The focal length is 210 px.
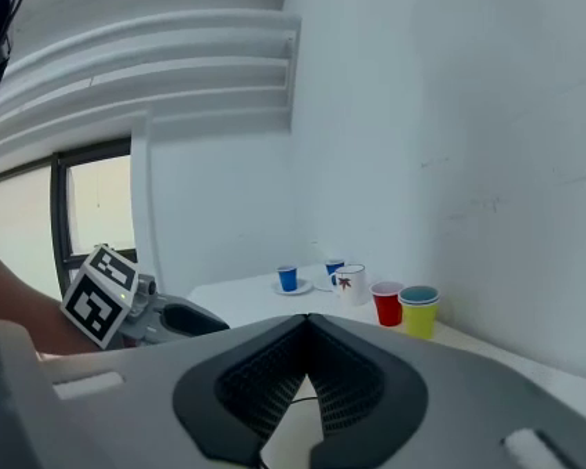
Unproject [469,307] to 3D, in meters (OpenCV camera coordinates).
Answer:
(0.305, 0.139, 0.287)

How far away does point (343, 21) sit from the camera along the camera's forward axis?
45.5cm

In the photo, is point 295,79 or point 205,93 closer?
point 295,79

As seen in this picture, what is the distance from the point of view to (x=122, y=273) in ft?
0.672

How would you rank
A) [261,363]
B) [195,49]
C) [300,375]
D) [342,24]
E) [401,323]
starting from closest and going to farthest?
[261,363] < [300,375] < [401,323] < [342,24] < [195,49]

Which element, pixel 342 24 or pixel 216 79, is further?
pixel 216 79

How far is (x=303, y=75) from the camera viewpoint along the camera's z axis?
2.969 ft

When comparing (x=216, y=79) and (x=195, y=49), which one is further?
(x=216, y=79)

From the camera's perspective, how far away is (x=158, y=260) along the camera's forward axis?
119.6 centimetres

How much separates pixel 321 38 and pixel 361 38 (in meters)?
0.345

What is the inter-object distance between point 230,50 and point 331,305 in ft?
4.658

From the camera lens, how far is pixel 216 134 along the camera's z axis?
4.042 ft

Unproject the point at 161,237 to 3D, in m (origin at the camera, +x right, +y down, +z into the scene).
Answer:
(-0.824, 0.032, 1.197)

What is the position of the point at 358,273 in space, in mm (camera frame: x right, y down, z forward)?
(161, 98, 496)

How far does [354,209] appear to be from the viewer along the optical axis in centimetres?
65.0

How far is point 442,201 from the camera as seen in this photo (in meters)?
0.319

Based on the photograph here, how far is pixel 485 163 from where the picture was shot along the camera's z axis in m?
0.223

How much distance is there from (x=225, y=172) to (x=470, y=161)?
1265 mm

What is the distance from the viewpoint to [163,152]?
3.848ft

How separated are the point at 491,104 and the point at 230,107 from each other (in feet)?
4.756

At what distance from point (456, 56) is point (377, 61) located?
0.781 feet

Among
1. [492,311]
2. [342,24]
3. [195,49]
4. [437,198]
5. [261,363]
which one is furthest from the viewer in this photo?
[195,49]

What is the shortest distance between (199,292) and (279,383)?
88.7 centimetres
